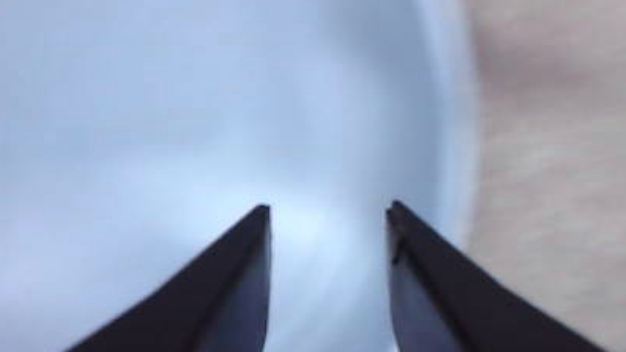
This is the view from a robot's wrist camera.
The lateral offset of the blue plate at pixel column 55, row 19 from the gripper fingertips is 0.064 m to the left.
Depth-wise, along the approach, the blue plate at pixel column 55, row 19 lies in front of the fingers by 0.046 m.
